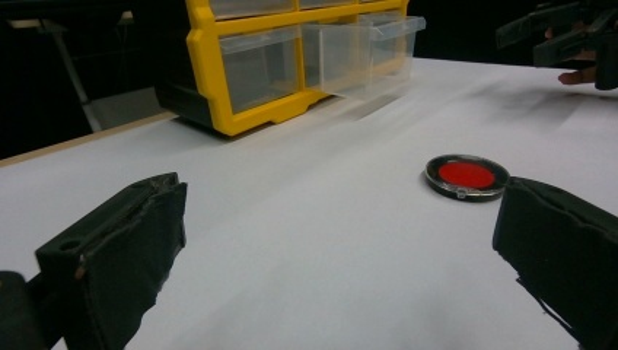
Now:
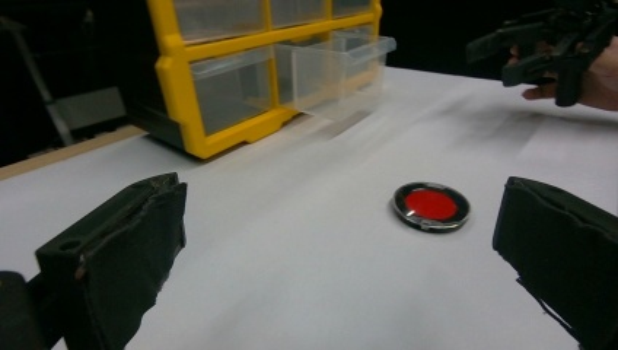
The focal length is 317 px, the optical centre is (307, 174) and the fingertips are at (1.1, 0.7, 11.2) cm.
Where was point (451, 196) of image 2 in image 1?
[487, 166]
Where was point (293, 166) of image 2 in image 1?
[319, 143]
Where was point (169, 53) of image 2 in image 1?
[200, 25]
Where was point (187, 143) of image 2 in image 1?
[214, 119]
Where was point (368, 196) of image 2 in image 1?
[397, 169]
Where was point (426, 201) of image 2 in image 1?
[461, 172]
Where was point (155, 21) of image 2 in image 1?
out of view
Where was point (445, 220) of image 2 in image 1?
[482, 189]
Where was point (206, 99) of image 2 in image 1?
[234, 76]
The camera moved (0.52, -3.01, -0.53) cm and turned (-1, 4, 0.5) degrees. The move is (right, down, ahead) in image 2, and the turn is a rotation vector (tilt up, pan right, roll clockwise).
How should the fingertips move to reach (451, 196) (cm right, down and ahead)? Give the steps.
In image 1: (487, 166)
Lens distortion: small
Without the rotation = (487, 166) rotated by (1, -4, -0.5) degrees = (459, 159)
Shift in y = 159 - 196 = -37 px
Pixels from centre = 159 - 174 = -15 px
Depth = (focal length * move down - pixels from centre * move ahead) / shift = (317 * (-3.01) - (-15) * (-0.53)) / (-37) = (-954.17 - 7.95) / (-37) = -962.12 / (-37) = 26.0 cm
Right of the camera = (x - centre x) * depth / focal length = (451 - 307) * 26.0 / 317 = 11.8 cm
Down from the camera = (y - centre y) * depth / focal length = (196 - 174) * 26.0 / 317 = 1.8 cm
Offset = (right, down, depth) - fingertips = (11.8, 1.8, 26.0) - (1.1, 0.7, 11.2) = (10.7, 1.1, 14.8) cm
Between the fingers? no
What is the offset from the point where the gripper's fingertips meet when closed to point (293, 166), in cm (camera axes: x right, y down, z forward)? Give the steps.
In image 1: (319, 143)
Lens distortion: small
Without the rotation = (319, 143) rotated by (1, -4, -0.5) degrees = (297, 137)
Shift in y = 137 - 166 = -29 px
Pixels from centre = 137 - 174 = -37 px
Depth = (focal length * move down - pixels from centre * move ahead) / shift = (317 * (-3.01) - (-37) * (-0.53)) / (-29) = (-954.17 - 19.61) / (-29) = -973.78 / (-29) = 33.6 cm
Right of the camera = (x - centre x) * depth / focal length = (293 - 307) * 33.6 / 317 = -1.5 cm
Down from the camera = (y - centre y) * depth / focal length = (166 - 174) * 33.6 / 317 = -0.8 cm
Offset = (right, down, depth) - fingertips = (-1.5, -0.8, 33.6) - (1.1, 0.7, 11.2) = (-2.6, -1.5, 22.4) cm
Between the fingers? no
